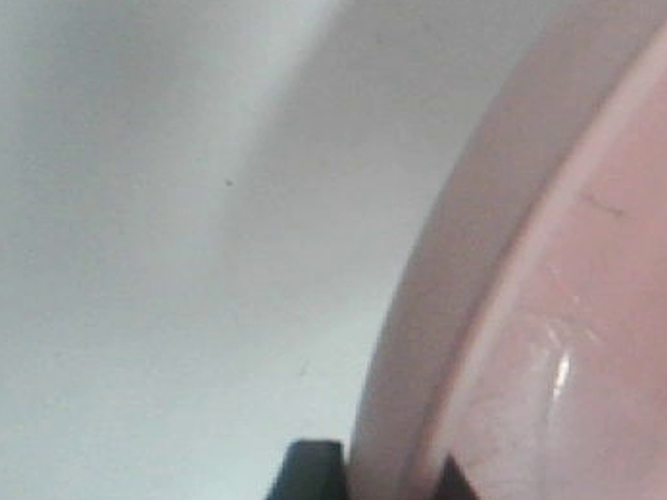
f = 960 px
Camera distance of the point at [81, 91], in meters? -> Close to 0.176 meters.
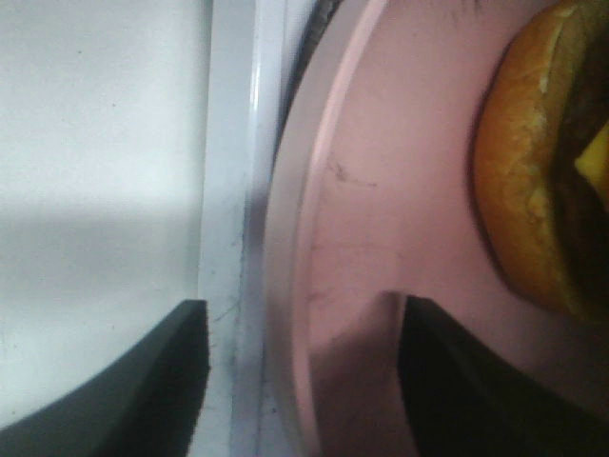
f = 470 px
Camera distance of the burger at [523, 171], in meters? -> Close to 0.138 meters.
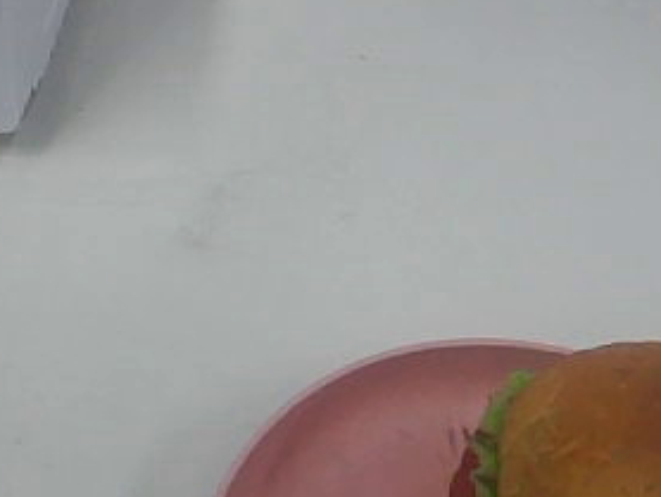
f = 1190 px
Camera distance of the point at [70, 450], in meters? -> Close to 0.422 meters.
